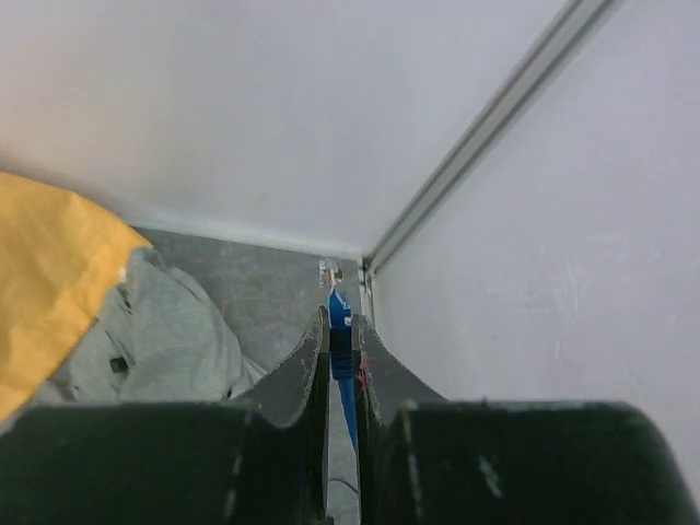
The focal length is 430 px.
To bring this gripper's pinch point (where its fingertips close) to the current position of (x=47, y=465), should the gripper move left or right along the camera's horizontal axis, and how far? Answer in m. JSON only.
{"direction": "left", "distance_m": 0.020}

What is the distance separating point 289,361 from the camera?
0.099 m

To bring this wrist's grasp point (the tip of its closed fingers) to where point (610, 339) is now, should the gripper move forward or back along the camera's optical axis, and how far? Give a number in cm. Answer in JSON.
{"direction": "forward", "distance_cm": 16.8}

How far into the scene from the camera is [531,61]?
0.407 metres

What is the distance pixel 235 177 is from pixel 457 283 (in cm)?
31.2

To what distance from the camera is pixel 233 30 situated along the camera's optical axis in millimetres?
388

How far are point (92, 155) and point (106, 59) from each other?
14.4 centimetres

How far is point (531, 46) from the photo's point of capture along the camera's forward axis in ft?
1.340

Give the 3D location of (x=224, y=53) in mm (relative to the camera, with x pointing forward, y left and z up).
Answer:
(407, 118, 202)

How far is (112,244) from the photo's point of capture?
0.544m

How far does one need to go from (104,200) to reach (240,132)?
0.767 ft

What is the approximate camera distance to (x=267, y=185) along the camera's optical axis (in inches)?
22.58

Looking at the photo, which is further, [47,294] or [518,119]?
[47,294]

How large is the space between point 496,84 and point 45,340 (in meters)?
0.574

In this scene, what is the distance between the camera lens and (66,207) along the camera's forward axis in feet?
1.696

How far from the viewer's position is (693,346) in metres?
0.266

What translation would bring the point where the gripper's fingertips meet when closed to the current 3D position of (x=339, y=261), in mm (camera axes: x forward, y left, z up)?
(553, 12, 23)

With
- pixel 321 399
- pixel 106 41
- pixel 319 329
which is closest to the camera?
pixel 321 399

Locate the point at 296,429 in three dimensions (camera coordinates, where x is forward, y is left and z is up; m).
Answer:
(0.042, 0.005, -0.016)

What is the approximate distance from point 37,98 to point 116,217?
161mm

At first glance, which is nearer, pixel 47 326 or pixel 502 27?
pixel 502 27

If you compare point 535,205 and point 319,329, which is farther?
point 535,205

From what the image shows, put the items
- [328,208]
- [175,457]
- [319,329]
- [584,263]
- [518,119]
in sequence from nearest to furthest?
1. [175,457]
2. [319,329]
3. [584,263]
4. [518,119]
5. [328,208]

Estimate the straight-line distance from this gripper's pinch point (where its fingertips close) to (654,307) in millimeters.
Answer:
254

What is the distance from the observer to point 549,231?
1.259 feet

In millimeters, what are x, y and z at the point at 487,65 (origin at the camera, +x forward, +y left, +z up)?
(431, -141, 202)

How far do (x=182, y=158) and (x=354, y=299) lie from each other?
32.3cm
